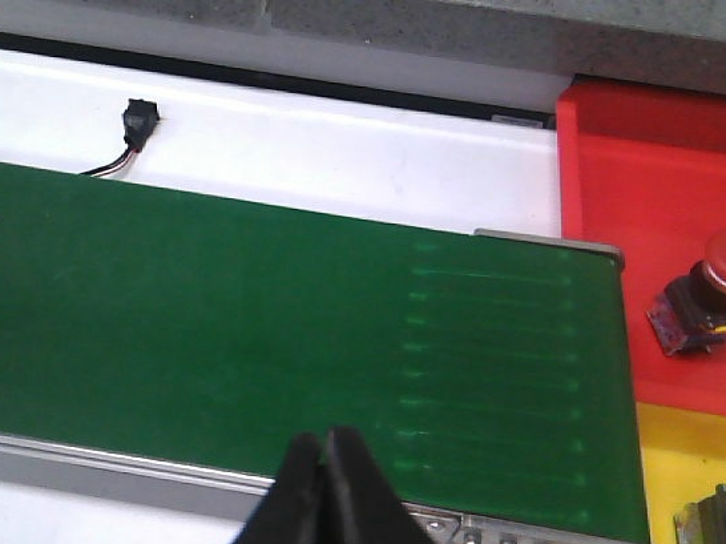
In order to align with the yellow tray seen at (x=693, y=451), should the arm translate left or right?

Right

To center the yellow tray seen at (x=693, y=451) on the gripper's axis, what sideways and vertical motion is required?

0.196 m right / 0.127 m down

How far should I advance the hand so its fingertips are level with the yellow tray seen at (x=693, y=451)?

0.207 m

